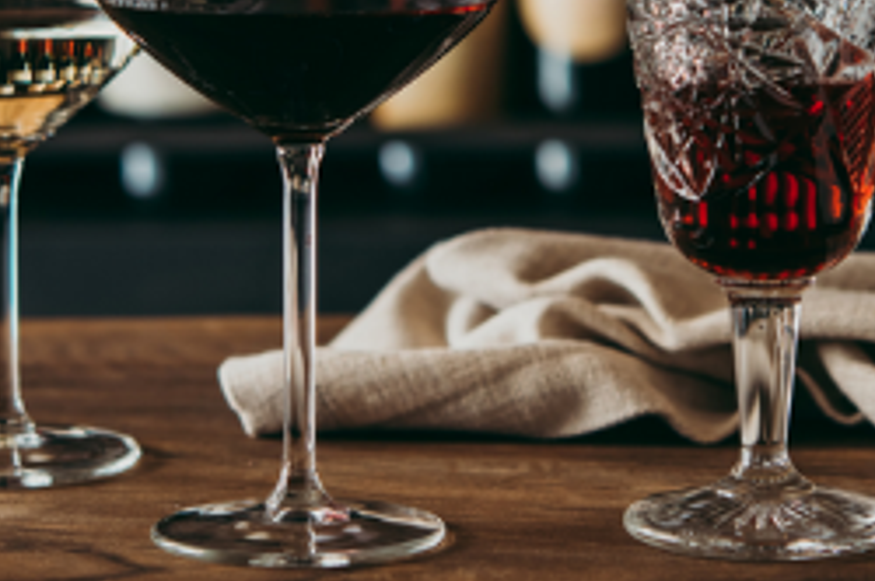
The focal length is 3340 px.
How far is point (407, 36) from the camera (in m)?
0.874
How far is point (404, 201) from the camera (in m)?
1.811
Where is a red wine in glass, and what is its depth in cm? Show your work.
Pixel: (302, 43)
Opposite edges: (134, 40), (488, 12)
Apparent span = √((488 - 134)² + (40 - 12)²) = 355 px
Real span ≈ 9.3 cm
Distance from the camera = focal length × real span / apparent span = 3340 × 9.3 / 355 = 87.5 cm
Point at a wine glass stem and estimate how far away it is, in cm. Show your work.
Pixel: (299, 330)
Opposite edges: (299, 509), (302, 145)
Apparent span = √((302 - 299)² + (509 - 145)²) = 364 px
Real span ≈ 9.5 cm
Distance from the camera = focal length × real span / apparent span = 3340 × 9.5 / 364 = 87.2 cm
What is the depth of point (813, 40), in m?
0.879
